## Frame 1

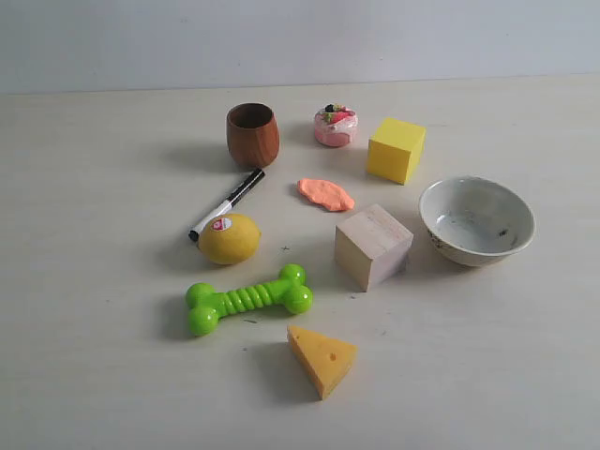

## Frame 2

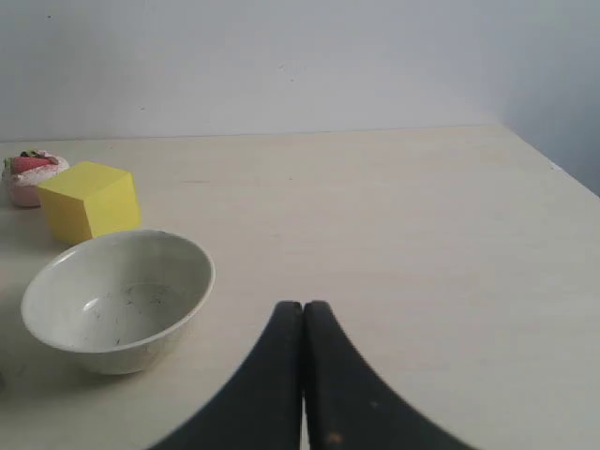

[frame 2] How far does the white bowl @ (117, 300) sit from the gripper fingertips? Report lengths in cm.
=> Distance is 29 cm.
